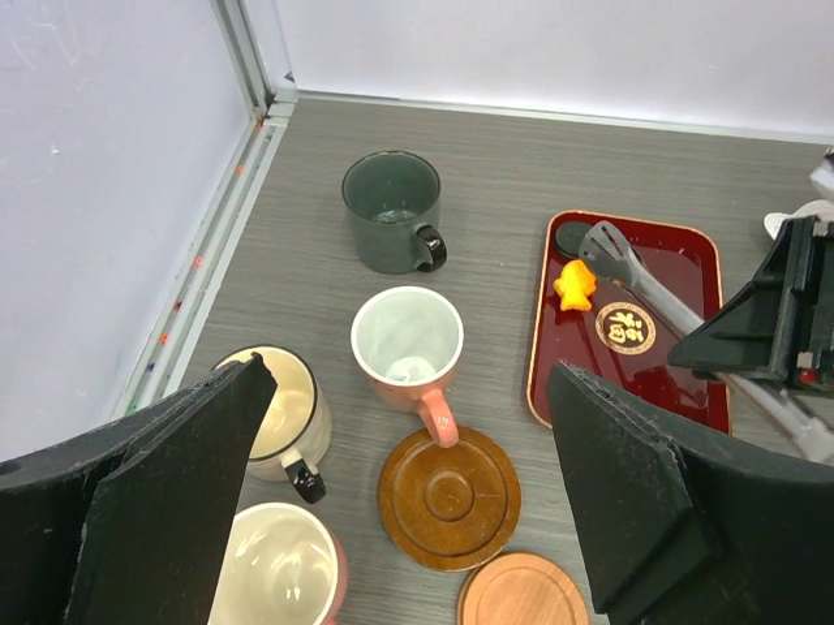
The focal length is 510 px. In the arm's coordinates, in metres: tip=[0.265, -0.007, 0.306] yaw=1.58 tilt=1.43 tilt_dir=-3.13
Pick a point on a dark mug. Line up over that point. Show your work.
Dark mug: at (388, 188)
Where the gripper would land: (420, 530)
Offset right in the image ≈ -0.027 m
Offset up in the image ≈ 0.312 m
Image right, in the arm's axes = (cos(yaw), sin(yaw)) = (cos(1.58), sin(1.58)) = (-0.009, 1.000)
Image up, in the arm's axes = (-sin(yaw), cos(yaw)) = (-1.000, -0.009)
Move = offset right * image right + offset up * image up = -0.027 * (-0.009, 1.000) + 0.312 * (-1.000, -0.009) = (-0.312, -0.030) m
New position = tip + move = (0.265, -0.007) + (-0.312, -0.030) = (-0.047, -0.037) m
Length of the move = sqrt((-0.312)^2 + (-0.030)^2) = 0.313 m
Lined up already (within 0.02 m)? 0.313 >= 0.02, so no
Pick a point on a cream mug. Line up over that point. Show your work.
Cream mug: at (407, 332)
Where the gripper would land: (420, 530)
Offset right in the image ≈ -0.009 m
Offset up in the image ≈ 0.149 m
Image right, in the arm's axes = (cos(yaw), sin(yaw)) = (cos(1.58), sin(1.58)) = (-0.009, 1.000)
Image up, in the arm's axes = (-sin(yaw), cos(yaw)) = (-1.000, -0.009)
Move = offset right * image right + offset up * image up = -0.009 * (-0.009, 1.000) + 0.149 * (-1.000, -0.009) = (-0.149, -0.010) m
New position = tip + move = (0.265, -0.007) + (-0.149, -0.010) = (0.116, -0.017) m
Length of the move = sqrt((-0.149)^2 + (-0.010)^2) = 0.149 m
Lined up already (within 0.02 m)? 0.149 >= 0.02, so no
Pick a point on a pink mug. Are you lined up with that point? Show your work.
Pink mug: at (284, 563)
Where the gripper would land: (420, 530)
Offset right in the image ≈ -0.098 m
Offset up in the image ≈ -0.022 m
Image right, in the arm's axes = (cos(yaw), sin(yaw)) = (cos(1.58), sin(1.58)) = (-0.009, 1.000)
Image up, in the arm's axes = (-sin(yaw), cos(yaw)) = (-1.000, -0.009)
Move = offset right * image right + offset up * image up = -0.098 * (-0.009, 1.000) + (-0.022) * (-1.000, -0.009) = (0.023, -0.098) m
New position = tip + move = (0.265, -0.007) + (0.023, -0.098) = (0.288, -0.105) m
Length of the move = sqrt(0.023^2 + (-0.098)^2) = 0.101 m
Lined up (within 0.02 m)? 0.101 >= 0.02, so no
